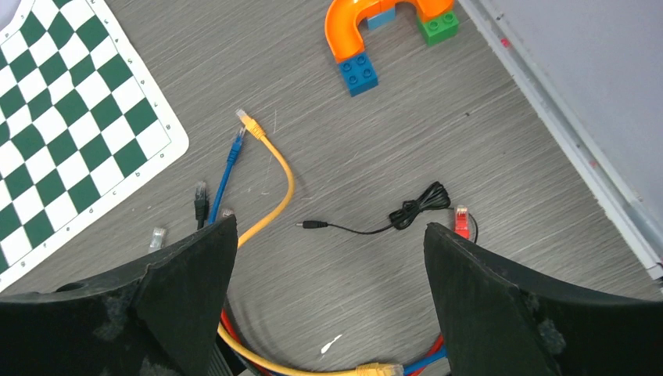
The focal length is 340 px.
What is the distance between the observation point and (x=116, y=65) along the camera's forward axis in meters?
0.43

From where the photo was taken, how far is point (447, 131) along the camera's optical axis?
342 mm

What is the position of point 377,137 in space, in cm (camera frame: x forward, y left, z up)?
(35.5, -4.6, 5.4)

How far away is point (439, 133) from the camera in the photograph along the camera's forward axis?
344 millimetres

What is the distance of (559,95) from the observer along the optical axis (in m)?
0.32

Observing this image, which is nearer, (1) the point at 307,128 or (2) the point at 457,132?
(2) the point at 457,132

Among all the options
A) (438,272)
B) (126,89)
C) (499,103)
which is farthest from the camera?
(126,89)

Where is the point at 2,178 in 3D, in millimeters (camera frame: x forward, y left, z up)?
(438, 433, 14)

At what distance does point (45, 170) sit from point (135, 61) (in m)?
0.18

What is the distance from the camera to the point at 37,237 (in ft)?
1.36

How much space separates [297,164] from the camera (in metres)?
0.37

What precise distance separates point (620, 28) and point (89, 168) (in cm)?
54.5

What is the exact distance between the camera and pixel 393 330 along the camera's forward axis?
32.2cm

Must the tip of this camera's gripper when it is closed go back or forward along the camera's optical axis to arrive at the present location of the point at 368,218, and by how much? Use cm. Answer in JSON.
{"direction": "forward", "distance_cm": 19.4}

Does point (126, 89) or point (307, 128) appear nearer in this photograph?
point (307, 128)

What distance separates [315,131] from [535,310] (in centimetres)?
32.0

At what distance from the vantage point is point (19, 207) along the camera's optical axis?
16.79 inches

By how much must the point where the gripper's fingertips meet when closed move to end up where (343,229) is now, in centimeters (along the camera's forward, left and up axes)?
(19.7, -1.3, -2.5)

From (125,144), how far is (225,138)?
0.436ft

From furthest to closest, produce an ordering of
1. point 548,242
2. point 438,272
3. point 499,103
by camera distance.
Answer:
1. point 499,103
2. point 548,242
3. point 438,272

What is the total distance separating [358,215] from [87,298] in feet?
0.96

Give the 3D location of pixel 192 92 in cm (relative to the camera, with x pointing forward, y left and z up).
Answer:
(40.6, 17.0, 11.7)

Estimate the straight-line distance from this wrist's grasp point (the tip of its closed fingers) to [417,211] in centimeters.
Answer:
19.9

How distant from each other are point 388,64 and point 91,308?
357 millimetres

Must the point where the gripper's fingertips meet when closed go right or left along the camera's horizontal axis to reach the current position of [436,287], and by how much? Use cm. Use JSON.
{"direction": "right", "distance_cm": 4.3}

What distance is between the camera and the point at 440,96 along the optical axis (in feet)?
1.15
